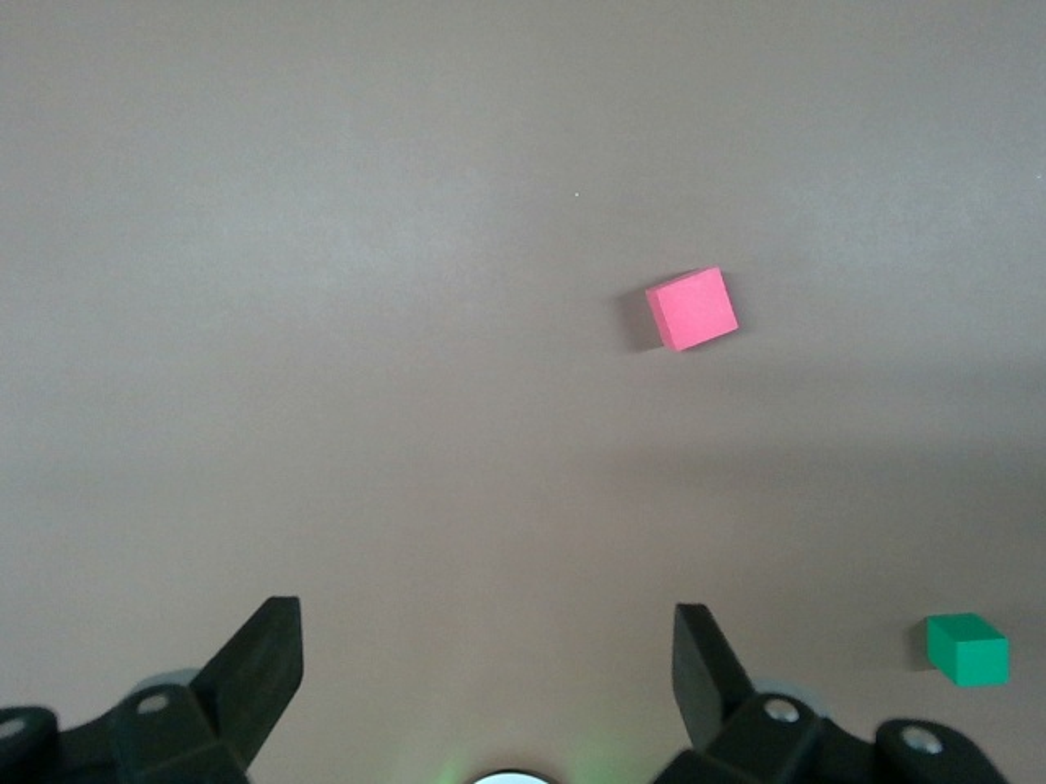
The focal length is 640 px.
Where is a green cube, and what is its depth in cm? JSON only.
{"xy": [968, 649], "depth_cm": 62.2}
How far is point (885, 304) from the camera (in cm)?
61.7
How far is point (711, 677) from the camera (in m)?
0.118
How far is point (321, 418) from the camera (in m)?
0.659
